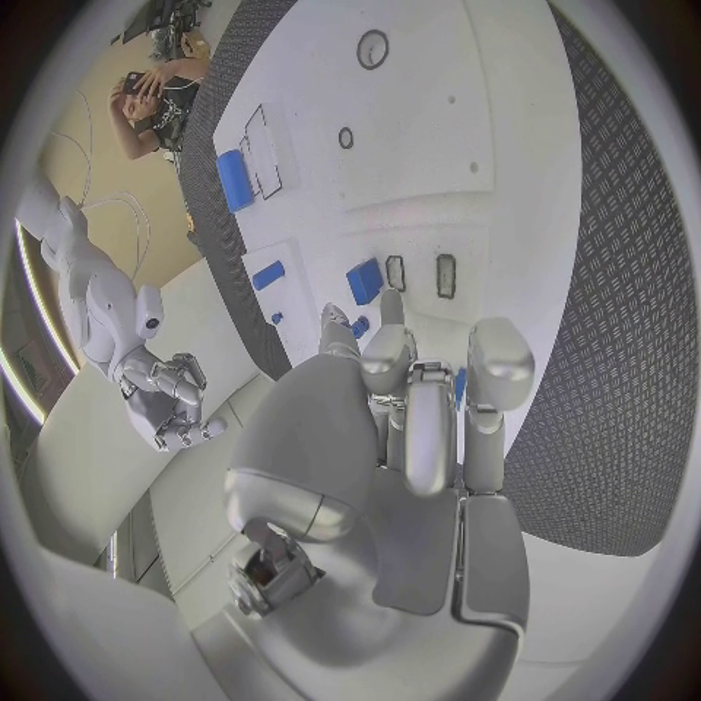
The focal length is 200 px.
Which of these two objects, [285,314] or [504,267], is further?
[285,314]

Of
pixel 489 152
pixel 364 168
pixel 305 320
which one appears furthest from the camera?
pixel 305 320

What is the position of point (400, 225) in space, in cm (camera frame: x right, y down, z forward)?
(3.0, -6.5, 11.7)

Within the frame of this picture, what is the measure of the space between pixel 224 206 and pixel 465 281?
0.368 meters

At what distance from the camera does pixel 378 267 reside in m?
0.143

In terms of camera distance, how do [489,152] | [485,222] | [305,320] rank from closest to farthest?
[489,152]
[485,222]
[305,320]

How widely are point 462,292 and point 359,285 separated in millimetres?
66

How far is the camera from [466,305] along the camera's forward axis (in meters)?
0.115

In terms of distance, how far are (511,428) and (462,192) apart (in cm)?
15.1

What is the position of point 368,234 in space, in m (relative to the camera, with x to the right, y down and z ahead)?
(0.011, -0.068, 0.136)

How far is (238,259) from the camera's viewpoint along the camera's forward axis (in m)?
0.316

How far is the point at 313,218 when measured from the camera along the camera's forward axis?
6.40 inches

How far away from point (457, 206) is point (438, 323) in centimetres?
6.8

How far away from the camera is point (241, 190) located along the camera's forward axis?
0.180 m

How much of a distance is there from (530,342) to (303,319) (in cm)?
23.2

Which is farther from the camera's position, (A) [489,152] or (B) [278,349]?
(B) [278,349]

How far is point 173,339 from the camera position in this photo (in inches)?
37.85

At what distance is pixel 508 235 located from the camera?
0.081m

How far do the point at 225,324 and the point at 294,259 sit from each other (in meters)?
1.383

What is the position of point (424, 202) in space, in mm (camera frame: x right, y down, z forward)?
(41, -70, 101)

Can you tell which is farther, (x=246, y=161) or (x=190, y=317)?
(x=190, y=317)

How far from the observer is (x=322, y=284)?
201mm

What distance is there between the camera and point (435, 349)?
155 millimetres
